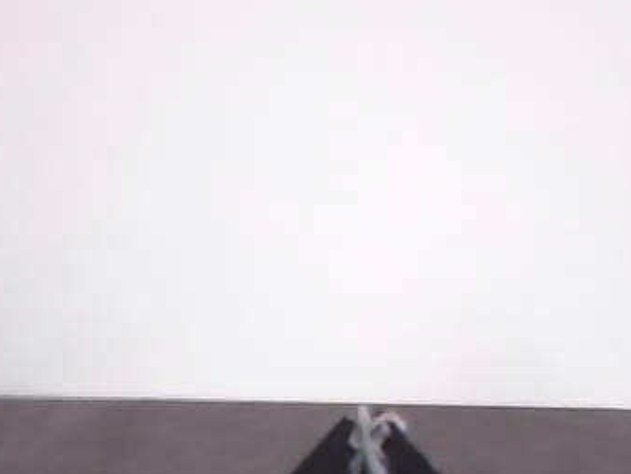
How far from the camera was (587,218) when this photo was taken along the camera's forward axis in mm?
816

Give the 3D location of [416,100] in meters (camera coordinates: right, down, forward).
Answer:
(0.096, -0.130, 0.790)

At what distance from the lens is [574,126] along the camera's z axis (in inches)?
30.99

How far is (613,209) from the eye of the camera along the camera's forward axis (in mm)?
811

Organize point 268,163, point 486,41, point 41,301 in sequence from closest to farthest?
point 486,41
point 268,163
point 41,301

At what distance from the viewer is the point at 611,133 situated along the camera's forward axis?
2.580ft

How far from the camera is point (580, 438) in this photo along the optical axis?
0.836 meters

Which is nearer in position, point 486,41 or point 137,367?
point 486,41

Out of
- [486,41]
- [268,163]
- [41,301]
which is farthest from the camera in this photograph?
[41,301]

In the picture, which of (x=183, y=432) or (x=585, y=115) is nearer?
(x=585, y=115)

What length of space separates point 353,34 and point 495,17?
0.130 metres

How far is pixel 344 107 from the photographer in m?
0.796

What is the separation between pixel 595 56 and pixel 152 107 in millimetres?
416

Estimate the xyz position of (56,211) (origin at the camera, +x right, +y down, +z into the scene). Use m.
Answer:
(-0.254, -0.025, 0.841)

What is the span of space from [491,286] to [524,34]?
0.830 ft

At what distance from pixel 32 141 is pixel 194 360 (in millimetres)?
274

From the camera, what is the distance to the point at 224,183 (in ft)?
2.713

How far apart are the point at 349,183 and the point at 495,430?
0.977ft

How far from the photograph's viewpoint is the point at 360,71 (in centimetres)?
78.4

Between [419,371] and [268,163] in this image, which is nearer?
[268,163]

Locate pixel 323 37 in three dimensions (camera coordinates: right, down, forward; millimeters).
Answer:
(8, -183, 776)

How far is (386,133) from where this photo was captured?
2.632 feet

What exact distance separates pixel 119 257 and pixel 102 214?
0.047 metres
